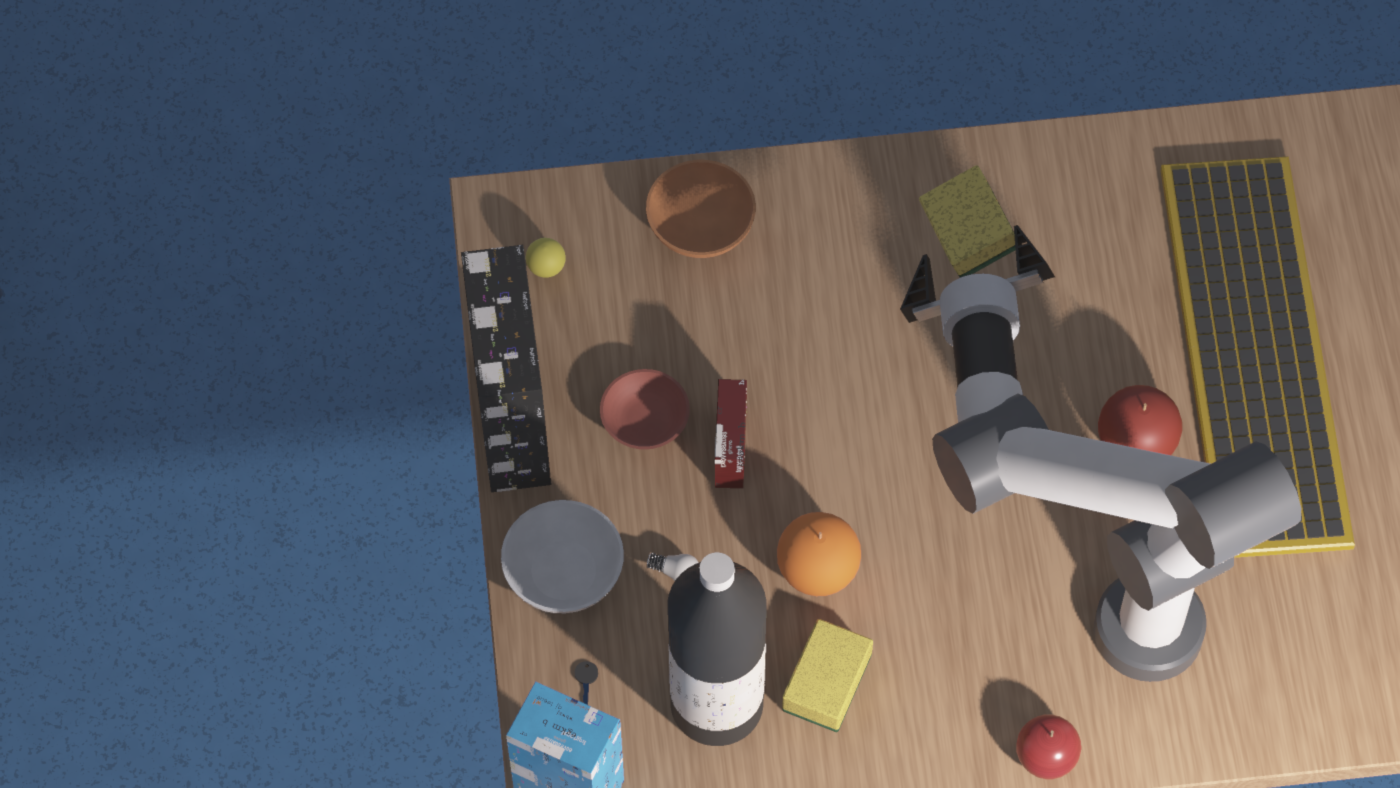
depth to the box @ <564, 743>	3.2 m.
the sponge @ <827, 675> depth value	3.3 m.
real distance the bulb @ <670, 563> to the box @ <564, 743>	0.3 m.
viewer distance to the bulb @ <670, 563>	3.4 m.
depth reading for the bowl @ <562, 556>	3.4 m.
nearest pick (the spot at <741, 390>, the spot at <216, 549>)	The spot at <741, 390>.
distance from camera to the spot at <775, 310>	3.6 m.
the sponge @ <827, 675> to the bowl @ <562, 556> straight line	0.3 m.
